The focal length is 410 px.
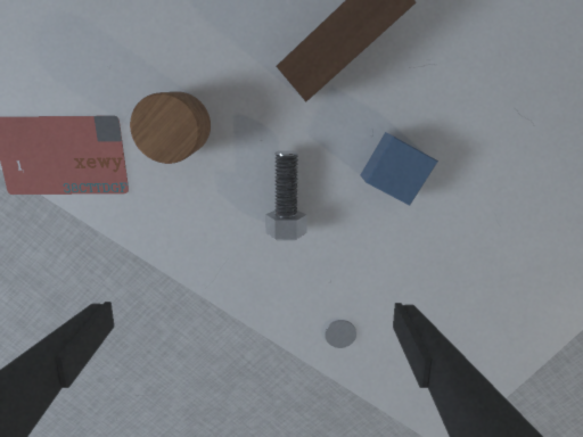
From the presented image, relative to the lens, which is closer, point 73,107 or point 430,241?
point 73,107

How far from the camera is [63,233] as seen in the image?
30.4 centimetres

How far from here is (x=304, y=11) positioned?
0.838 ft

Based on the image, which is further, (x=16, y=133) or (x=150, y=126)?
(x=16, y=133)

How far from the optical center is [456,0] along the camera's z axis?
253mm

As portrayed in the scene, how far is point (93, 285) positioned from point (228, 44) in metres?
0.205

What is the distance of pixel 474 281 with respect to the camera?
31.4 centimetres

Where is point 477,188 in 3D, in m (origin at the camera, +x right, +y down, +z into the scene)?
(0.132, -0.021, 0.291)

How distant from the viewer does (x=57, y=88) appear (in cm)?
26.9

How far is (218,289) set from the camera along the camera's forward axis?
0.315 meters

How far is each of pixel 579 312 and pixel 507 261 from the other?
78mm

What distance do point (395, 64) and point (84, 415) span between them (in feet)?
1.243

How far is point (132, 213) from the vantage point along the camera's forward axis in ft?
0.971

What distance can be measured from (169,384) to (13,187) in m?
0.196

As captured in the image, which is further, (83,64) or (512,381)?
(512,381)

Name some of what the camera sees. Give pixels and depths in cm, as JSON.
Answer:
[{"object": "card", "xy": [63, 155], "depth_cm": 28.2}, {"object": "block", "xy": [397, 168], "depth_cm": 26.1}, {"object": "coin", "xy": [341, 334], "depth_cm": 32.6}, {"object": "bolt", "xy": [286, 198], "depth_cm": 27.4}, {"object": "cylinder", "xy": [170, 126], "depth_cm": 24.1}]

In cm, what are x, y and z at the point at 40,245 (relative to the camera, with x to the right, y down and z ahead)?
(-18.8, 2.0, 30.6)

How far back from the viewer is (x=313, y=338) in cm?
32.9
